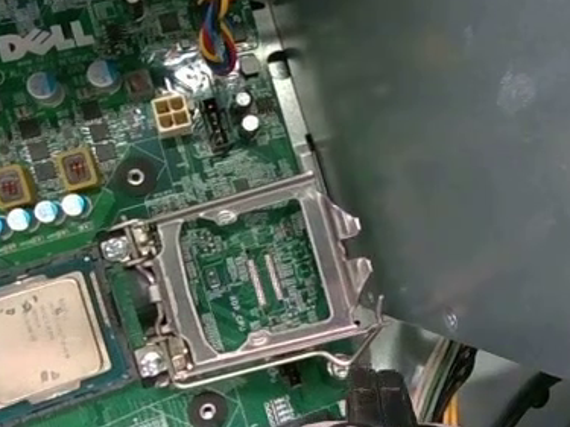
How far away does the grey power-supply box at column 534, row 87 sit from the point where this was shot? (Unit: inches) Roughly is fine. 3
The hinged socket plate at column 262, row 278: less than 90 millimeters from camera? No.
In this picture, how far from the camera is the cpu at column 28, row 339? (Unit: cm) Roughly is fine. 18
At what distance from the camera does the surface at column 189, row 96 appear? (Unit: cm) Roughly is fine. 19
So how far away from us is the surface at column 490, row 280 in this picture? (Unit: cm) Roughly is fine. 11
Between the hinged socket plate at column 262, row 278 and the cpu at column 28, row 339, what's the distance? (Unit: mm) 68
